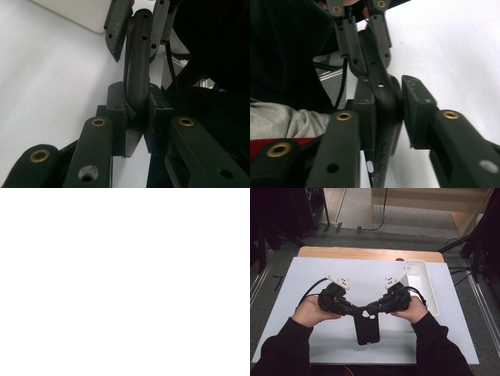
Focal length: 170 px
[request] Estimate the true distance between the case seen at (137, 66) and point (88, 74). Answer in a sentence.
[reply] The straight-line distance between the case seen at (137, 66) and point (88, 74) is 200 mm.
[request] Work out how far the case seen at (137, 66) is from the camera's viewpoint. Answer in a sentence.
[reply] Relative to the camera, the case seen at (137, 66) sits at a depth of 93 mm.
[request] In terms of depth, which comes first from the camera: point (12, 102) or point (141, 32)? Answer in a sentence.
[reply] In this photo, of point (12, 102) and point (141, 32), the one closer to the camera is point (141, 32).
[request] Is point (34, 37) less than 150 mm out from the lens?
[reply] no
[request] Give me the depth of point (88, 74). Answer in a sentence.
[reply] The camera's distance to point (88, 74) comes out to 281 mm.
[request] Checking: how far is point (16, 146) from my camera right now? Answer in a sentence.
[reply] The z-distance from the camera to point (16, 146) is 196 mm.
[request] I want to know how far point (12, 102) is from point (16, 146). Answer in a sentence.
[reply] Taking depth into account, point (12, 102) and point (16, 146) are 58 mm apart.
